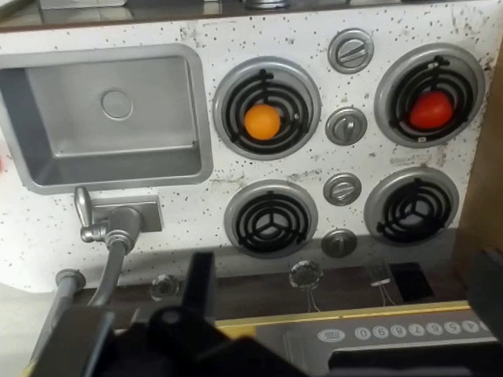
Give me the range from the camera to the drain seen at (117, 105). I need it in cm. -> 64.7 cm
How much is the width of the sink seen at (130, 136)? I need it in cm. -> 25.4 cm
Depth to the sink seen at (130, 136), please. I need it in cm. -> 67.3 cm
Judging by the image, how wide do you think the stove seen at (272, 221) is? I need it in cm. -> 13.1 cm
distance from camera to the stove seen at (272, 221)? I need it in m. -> 0.663 m
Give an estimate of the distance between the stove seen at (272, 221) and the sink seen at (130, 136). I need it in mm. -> 236 mm
